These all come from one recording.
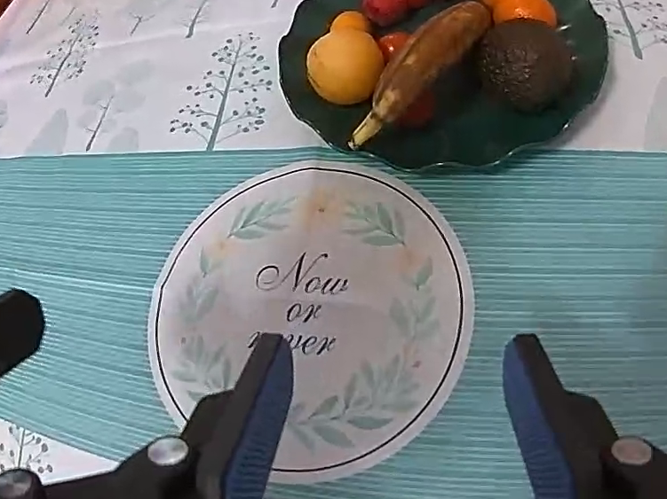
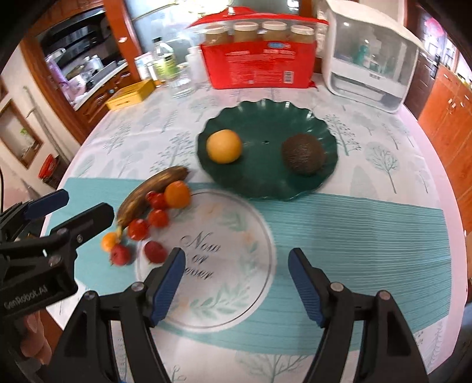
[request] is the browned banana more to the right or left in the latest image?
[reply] left
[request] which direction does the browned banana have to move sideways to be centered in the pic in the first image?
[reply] left
